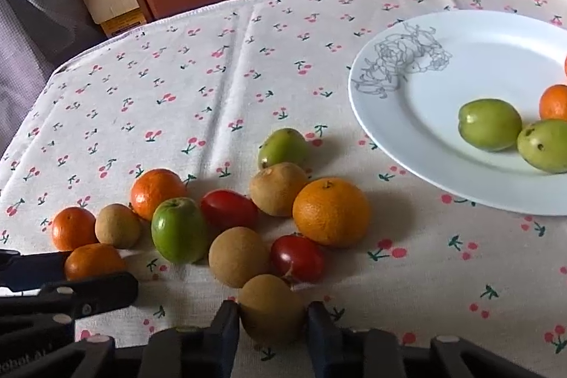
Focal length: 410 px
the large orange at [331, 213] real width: 4 cm
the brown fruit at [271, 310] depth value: 14 cm
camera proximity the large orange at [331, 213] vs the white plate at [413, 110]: The large orange
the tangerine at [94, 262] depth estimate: 19 cm
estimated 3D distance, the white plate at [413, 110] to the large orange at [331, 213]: 10 cm
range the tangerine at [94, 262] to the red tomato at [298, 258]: 10 cm
